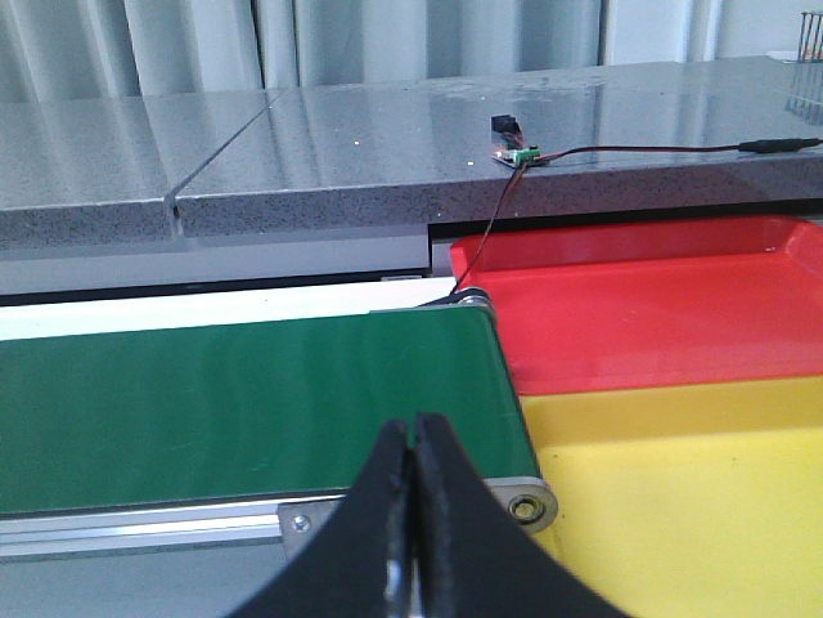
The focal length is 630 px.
Prompt: To put the red tray @ <633, 305> dead centre, is aiming the camera a bit more to the left the correct fix?
Response: No.

Prompt: If I poke the red tray @ <633, 305> on its right side, will it slide toward the centre of the photo?
Response: Yes.

Prompt: Would a person facing the camera need to reach to their right to get the yellow tray @ <687, 486>?
Response: No.

